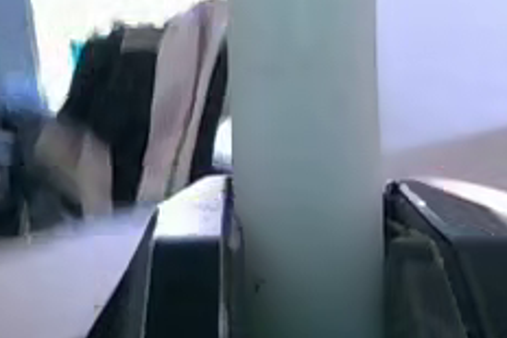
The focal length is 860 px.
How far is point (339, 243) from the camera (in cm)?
8.2
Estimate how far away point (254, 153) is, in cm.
8.4
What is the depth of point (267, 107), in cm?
8.3
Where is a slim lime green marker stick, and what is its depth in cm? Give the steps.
Pixel: (304, 86)
Endpoints: (235, 161), (379, 156)
Span in pixels = sqrt((379 - 235)**2 + (161 - 156)**2) = 144 px
Real span ~ 1.4 cm
Depth = focal length * real span / span in pixels = 860 * 1.4 / 144 = 8.4 cm
